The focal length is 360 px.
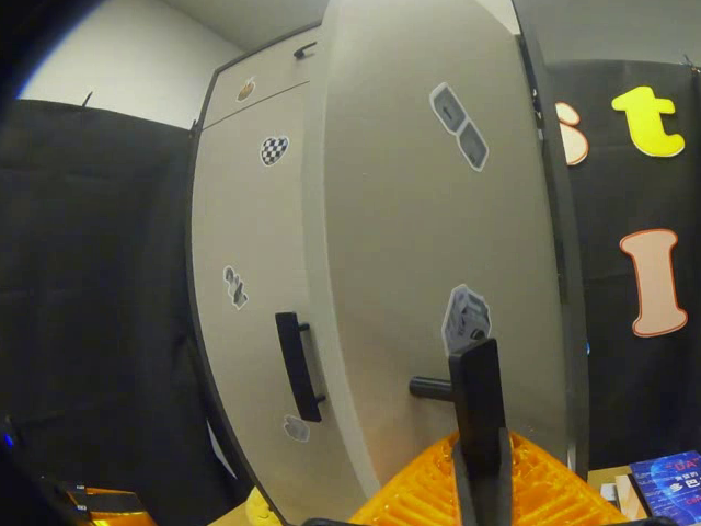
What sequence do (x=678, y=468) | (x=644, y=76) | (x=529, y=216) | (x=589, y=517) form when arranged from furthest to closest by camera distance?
(x=644, y=76), (x=678, y=468), (x=529, y=216), (x=589, y=517)

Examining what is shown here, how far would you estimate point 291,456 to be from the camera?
44.6 centimetres

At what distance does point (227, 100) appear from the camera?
0.517m

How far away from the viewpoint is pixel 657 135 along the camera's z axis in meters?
0.609

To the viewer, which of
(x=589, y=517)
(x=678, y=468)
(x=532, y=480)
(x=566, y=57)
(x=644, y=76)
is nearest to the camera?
(x=589, y=517)

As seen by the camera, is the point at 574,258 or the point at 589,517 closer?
the point at 589,517

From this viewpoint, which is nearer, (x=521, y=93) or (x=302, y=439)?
(x=521, y=93)

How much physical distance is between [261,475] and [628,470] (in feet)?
2.729

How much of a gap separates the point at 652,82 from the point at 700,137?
9.46 inches

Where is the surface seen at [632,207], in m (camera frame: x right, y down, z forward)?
(0.670, -0.175, 0.648)

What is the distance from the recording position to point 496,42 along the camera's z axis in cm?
25.6

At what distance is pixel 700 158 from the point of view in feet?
1.787

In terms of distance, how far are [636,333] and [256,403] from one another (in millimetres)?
855

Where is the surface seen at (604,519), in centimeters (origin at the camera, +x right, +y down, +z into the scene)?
(5.6, 7.7, 4.9)

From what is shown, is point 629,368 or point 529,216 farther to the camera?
point 629,368

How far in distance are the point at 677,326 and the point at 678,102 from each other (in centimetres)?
74.8

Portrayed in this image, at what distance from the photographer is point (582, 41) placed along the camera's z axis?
2.395ft

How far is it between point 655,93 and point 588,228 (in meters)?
0.542

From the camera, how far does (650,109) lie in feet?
2.024

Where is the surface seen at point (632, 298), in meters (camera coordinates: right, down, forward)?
(0.670, 0.093, 0.643)

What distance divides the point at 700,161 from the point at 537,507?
1048mm

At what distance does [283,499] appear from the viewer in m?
0.476

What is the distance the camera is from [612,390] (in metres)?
0.651
